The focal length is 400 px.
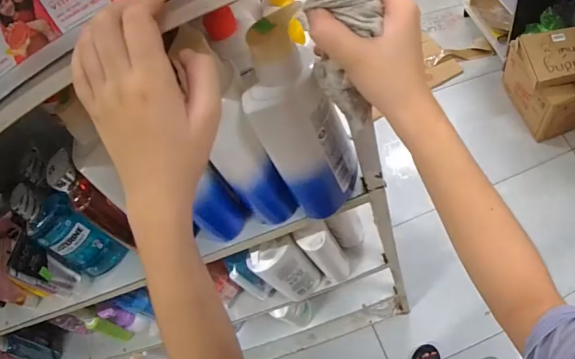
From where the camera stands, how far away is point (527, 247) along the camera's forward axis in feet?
0.888

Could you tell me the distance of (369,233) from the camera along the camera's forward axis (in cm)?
71.6

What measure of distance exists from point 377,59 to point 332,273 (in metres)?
0.517

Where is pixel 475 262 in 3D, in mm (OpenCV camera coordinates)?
(138, 64, 273)

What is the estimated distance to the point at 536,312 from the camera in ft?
0.848

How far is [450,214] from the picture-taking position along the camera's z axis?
0.882 ft

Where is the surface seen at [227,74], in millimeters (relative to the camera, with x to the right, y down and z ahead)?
(-52, -83, 318)

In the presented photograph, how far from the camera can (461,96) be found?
146.1 centimetres

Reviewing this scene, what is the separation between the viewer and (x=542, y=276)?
0.264 meters

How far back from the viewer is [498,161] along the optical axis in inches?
50.42

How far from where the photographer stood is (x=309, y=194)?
0.409 metres

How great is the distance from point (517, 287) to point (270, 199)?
0.254m

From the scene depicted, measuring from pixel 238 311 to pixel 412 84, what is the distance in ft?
1.987

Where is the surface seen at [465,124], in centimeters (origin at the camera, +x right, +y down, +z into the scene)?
(66.7, -21.1, 139.8)

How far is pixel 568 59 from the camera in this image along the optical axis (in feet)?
3.585

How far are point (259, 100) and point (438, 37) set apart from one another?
1645 mm
